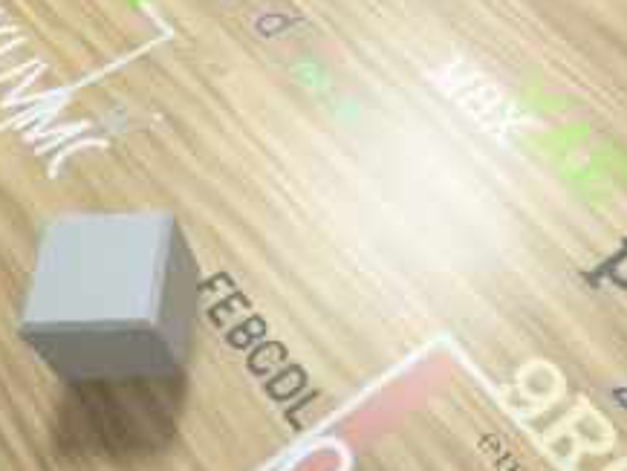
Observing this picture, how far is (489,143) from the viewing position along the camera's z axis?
177mm

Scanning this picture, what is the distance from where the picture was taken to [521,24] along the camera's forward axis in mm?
192

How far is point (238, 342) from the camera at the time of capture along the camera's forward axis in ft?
0.532

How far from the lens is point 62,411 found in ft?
0.525

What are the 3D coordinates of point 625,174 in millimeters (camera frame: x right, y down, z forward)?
(60, -12, 169)

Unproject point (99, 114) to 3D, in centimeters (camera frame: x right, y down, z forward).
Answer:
(-4.3, -2.5, 19.3)

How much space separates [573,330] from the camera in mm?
154

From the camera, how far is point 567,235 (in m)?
0.164

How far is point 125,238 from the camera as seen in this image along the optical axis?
151mm

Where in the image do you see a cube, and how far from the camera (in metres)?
(111, 296), 0.146 metres

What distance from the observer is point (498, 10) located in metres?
0.195
